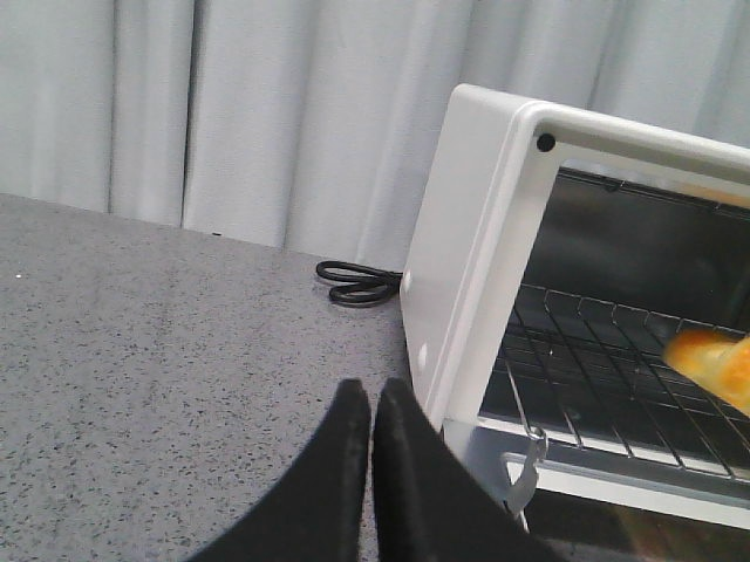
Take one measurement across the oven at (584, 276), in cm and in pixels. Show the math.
Actual size ≈ 17.4 cm
Edge pixels: (569, 493), (596, 114)
Apparent size = √((596 − 569)² + (493 − 114)²) = 380 px
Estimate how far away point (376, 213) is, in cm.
60.7
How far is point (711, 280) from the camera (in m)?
0.485
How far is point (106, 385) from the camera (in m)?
0.335
